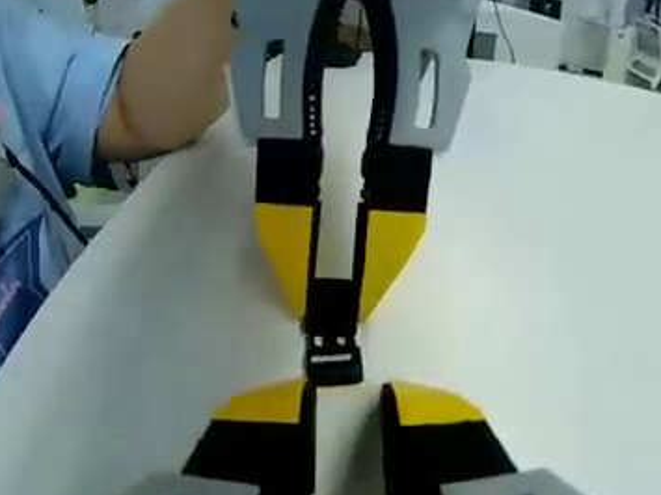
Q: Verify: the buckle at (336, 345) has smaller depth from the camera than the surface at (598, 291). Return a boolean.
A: True
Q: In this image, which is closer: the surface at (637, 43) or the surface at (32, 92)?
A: surface at (32, 92)
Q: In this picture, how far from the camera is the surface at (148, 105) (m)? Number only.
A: 0.229
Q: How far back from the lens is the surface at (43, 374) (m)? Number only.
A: 0.126
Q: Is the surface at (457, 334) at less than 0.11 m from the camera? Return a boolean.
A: False
